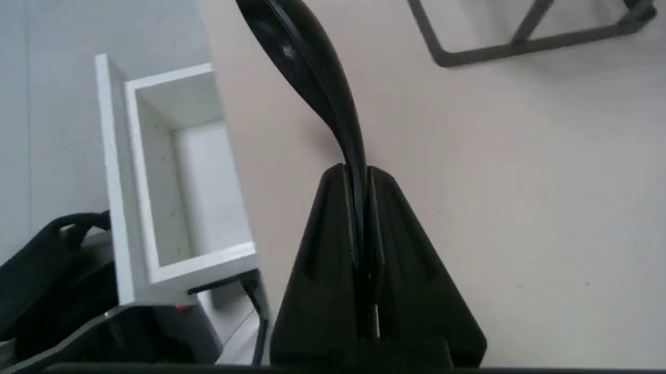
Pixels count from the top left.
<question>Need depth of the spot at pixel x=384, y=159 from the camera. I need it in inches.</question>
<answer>8.6 inches</answer>
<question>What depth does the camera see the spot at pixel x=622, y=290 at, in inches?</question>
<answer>8.1 inches</answer>
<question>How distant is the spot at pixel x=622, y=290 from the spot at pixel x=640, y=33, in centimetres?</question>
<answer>21.8 centimetres</answer>
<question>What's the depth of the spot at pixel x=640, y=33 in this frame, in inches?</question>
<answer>10.9 inches</answer>
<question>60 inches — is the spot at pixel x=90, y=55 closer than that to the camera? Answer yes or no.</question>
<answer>yes</answer>
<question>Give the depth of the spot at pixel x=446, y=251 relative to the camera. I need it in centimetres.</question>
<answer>20.1 centimetres</answer>
